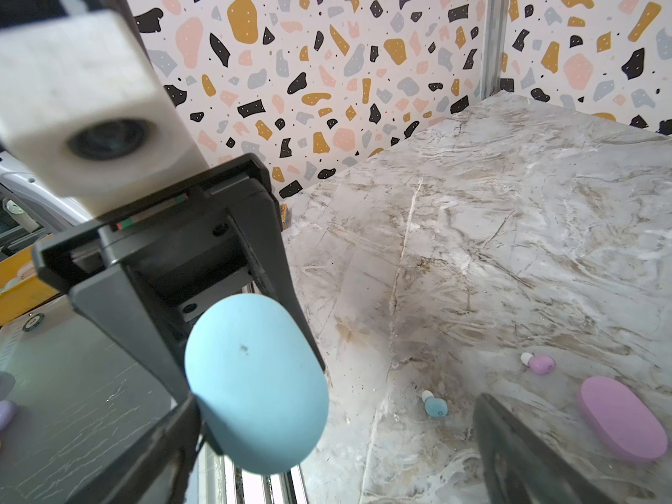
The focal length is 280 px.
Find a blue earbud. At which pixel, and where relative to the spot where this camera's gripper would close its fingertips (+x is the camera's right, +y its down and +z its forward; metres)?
(435, 405), offset (0.102, 0.097, 0.194)

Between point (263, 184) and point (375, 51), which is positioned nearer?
point (263, 184)

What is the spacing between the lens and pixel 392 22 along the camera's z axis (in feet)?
1.95

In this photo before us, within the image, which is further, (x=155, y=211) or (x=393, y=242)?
(x=393, y=242)

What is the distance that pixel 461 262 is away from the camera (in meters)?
0.40

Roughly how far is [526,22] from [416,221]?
20.01 inches

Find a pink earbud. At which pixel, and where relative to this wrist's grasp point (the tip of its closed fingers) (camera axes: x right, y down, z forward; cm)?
(540,363), offset (20.5, 5.5, 18.9)

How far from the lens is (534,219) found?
41.8cm

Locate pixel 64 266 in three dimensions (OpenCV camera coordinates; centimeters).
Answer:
(-11.2, 0.5, 11.6)

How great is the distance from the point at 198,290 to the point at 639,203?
553 mm

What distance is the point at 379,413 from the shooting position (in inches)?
12.02

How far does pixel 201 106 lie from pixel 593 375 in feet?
2.29

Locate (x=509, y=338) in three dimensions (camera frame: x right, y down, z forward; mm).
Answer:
(195, 91, 319)

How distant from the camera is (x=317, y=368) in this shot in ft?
0.35

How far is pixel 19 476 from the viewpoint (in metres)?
0.36

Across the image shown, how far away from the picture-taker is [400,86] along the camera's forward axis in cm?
67.5

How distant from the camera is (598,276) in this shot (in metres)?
0.34

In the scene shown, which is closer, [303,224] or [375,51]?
[303,224]

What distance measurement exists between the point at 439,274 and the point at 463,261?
41 millimetres
